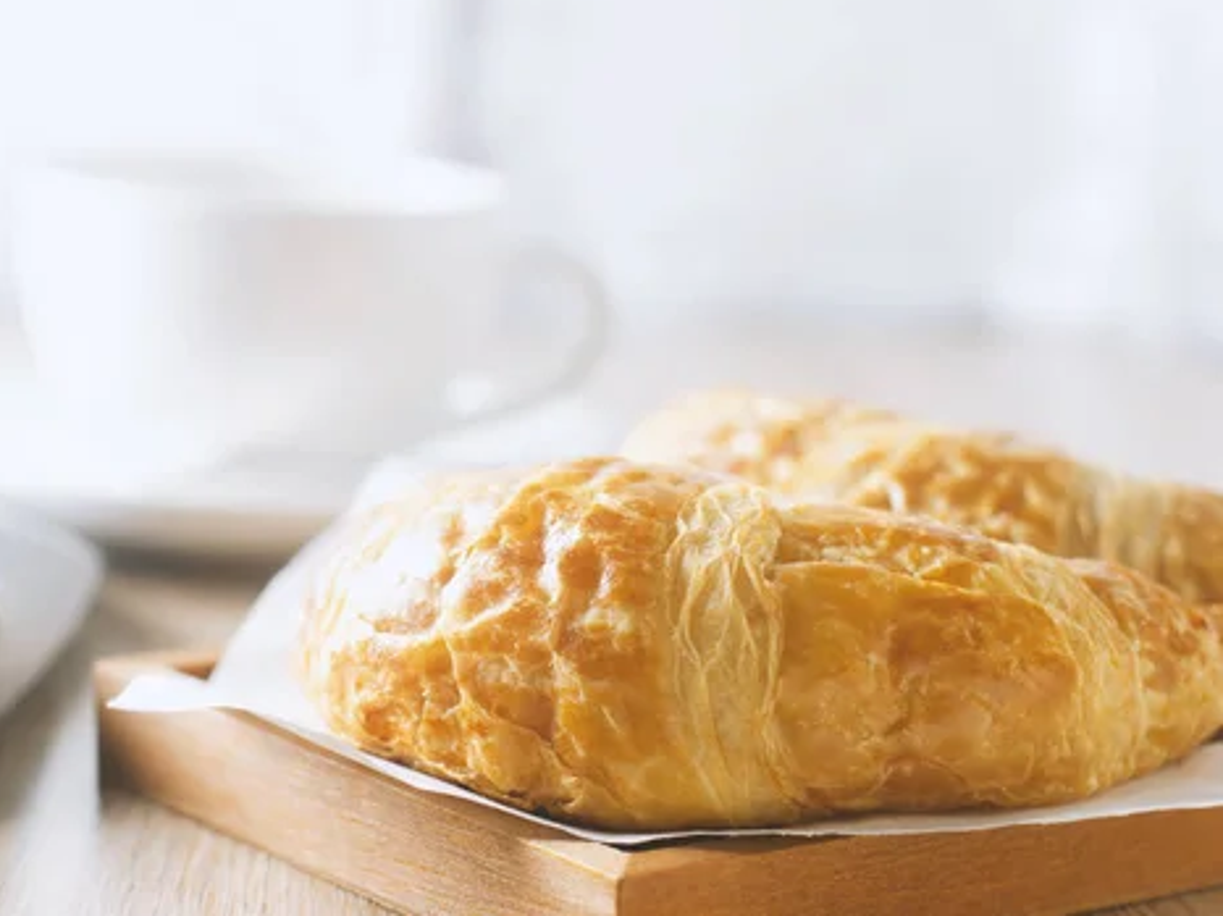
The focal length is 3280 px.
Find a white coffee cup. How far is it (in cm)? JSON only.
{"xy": [292, 297], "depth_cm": 61.6}
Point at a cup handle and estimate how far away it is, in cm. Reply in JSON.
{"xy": [562, 366], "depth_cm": 66.4}
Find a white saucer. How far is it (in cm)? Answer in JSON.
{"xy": [150, 476], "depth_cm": 61.7}
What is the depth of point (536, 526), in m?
0.468
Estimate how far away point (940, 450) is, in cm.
52.1
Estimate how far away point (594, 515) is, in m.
0.465
